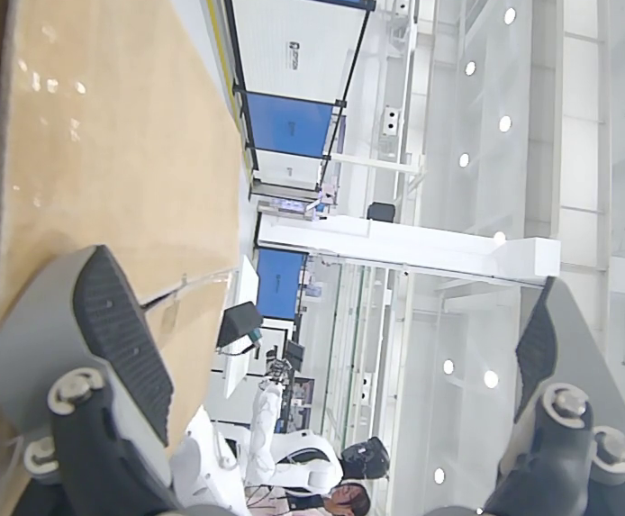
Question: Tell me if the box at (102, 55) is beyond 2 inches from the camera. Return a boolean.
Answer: true

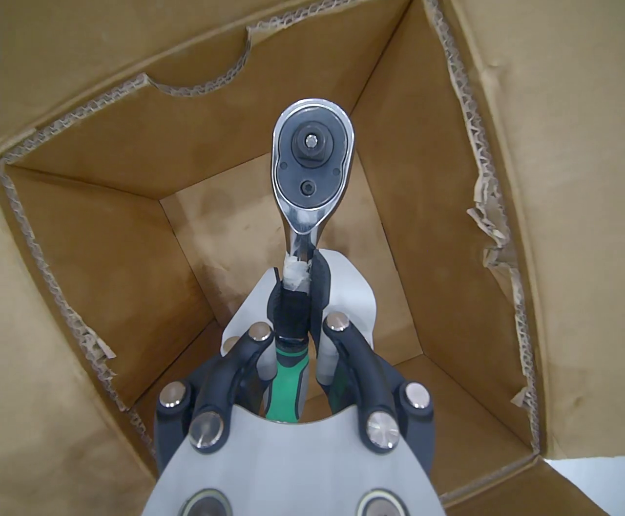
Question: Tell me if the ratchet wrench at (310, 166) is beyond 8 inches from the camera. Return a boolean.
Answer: false

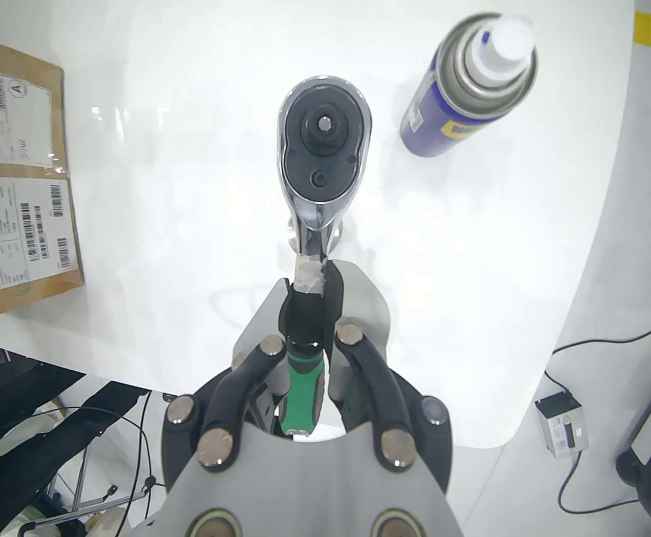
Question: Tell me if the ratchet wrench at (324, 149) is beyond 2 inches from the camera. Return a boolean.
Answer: true

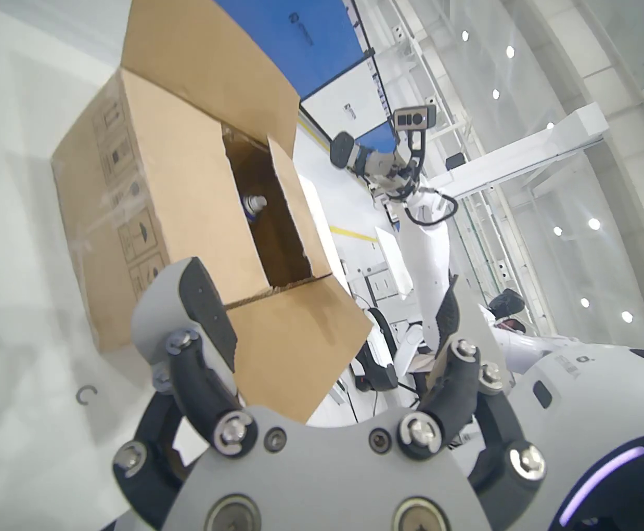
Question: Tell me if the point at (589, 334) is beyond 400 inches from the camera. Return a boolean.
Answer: false

